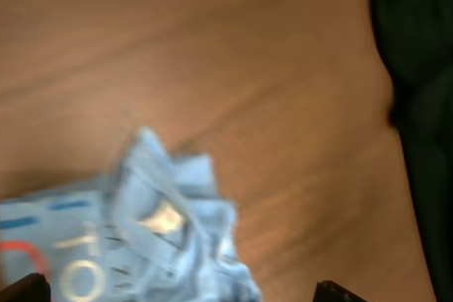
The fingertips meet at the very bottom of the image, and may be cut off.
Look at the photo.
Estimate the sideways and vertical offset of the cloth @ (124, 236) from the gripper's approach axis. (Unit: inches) left 2.3; down 4.7
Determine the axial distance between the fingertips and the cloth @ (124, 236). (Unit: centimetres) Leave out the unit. 18.8
